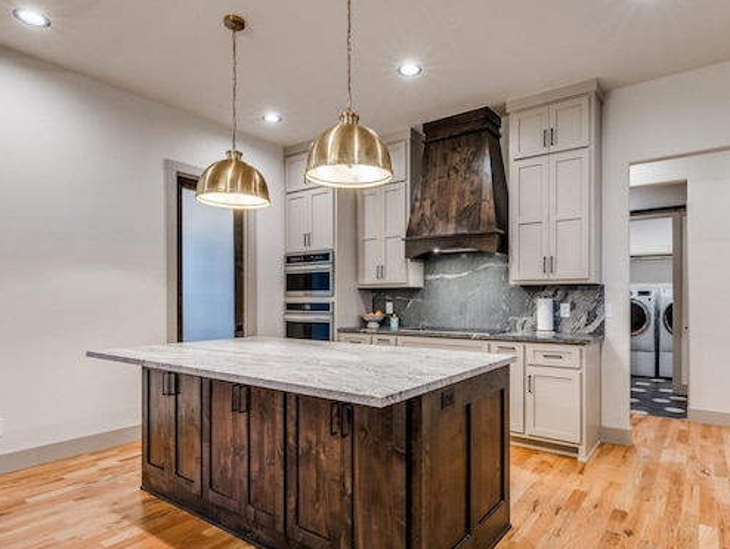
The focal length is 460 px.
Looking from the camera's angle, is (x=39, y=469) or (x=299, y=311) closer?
(x=39, y=469)

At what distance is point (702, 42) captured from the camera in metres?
3.11

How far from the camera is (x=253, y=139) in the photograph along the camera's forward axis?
5.09 metres

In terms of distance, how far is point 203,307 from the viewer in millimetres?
4550

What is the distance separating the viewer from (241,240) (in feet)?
16.1

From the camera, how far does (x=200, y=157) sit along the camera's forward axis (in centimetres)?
455

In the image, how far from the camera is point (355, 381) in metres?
1.69

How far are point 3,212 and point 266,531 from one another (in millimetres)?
2845

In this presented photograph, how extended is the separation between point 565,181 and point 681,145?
0.86 meters

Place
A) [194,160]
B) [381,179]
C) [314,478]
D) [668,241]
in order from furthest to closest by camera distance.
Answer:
[668,241], [194,160], [381,179], [314,478]

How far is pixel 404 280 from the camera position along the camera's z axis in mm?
4677

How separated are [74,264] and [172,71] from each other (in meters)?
1.64

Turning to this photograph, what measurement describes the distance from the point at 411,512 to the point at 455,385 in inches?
20.3

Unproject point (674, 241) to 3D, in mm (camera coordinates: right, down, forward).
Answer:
(3641, -377, 5325)

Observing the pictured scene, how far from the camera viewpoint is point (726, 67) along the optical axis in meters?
3.35

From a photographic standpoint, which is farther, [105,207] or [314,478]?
[105,207]

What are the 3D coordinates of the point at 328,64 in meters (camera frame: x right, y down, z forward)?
(-0.26, -1.54, 3.52)

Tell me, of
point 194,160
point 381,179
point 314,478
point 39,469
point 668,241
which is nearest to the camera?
point 314,478

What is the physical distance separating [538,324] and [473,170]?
1.48 meters

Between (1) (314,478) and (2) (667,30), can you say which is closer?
(1) (314,478)

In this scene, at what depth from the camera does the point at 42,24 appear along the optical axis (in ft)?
10.2

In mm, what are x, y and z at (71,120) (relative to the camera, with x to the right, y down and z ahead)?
(-2228, -1160, 3696)

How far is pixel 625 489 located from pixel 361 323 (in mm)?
3006
